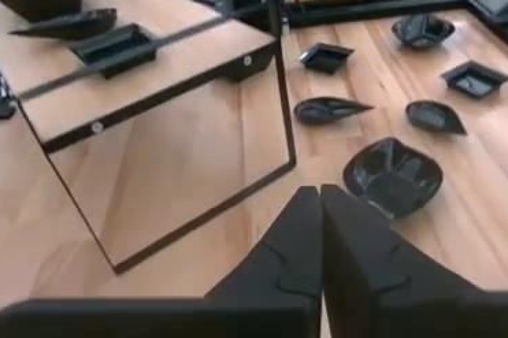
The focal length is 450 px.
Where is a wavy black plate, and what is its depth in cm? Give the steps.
Position in the image: (69, 28)
Endpoints: (23, 35), (116, 19)
Span in the image = √((116 - 23)² + (35 - 19)²) = 94 px
True span ≈ 8.1 cm
Distance = focal length × true span / span in the image = 450 × 8.1 / 94 = 38.8 cm
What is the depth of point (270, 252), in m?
0.070
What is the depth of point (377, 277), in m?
0.064
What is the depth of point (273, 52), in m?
0.379
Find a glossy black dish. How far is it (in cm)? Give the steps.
Position in the image: (432, 117)
Endpoints: (405, 112), (461, 119)
Span in the image = √((461 - 405)² + (119 - 112)²) = 56 px
True span ≈ 6.0 cm
Distance = focal length × true span / span in the image = 450 × 6.0 / 56 = 48.2 cm
